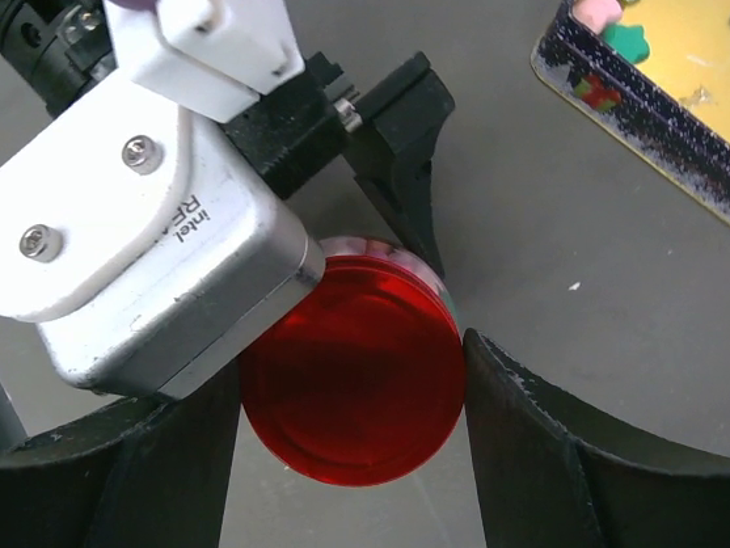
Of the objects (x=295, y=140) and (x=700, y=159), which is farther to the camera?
(x=700, y=159)

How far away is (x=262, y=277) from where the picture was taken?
0.250ft

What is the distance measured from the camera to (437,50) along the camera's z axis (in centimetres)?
26.2

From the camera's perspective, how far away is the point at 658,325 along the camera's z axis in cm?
26.4

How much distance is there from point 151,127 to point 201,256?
0.069ft

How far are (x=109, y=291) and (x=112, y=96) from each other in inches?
1.19

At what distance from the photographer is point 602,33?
241 mm

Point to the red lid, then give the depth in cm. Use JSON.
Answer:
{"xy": [355, 388], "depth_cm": 13.9}

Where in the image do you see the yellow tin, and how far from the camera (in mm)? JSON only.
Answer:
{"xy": [695, 85], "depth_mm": 255}

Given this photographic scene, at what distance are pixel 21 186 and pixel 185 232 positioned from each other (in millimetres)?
30

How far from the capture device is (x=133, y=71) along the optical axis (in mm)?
66

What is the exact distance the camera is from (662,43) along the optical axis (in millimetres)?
254

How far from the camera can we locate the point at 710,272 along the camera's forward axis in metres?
0.26

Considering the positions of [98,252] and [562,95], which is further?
[562,95]

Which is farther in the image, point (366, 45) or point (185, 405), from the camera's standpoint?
point (366, 45)

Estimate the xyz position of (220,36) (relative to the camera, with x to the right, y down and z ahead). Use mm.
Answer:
(-18, -29, 62)

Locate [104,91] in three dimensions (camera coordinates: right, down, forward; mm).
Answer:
(-40, -28, 79)

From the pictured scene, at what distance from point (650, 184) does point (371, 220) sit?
145 millimetres

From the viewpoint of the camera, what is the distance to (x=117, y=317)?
7.1cm
